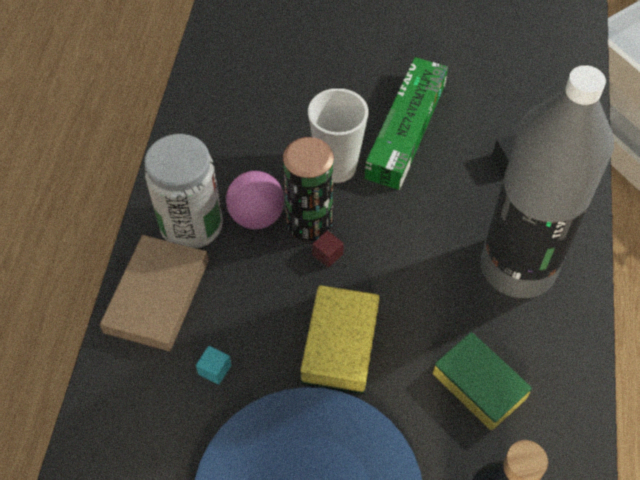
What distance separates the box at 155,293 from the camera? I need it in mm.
about 983 mm
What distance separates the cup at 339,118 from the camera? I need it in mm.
about 1064 mm
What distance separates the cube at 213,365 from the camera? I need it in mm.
about 932 mm
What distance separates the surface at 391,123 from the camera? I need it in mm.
about 1092 mm
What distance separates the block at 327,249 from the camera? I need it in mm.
about 1008 mm
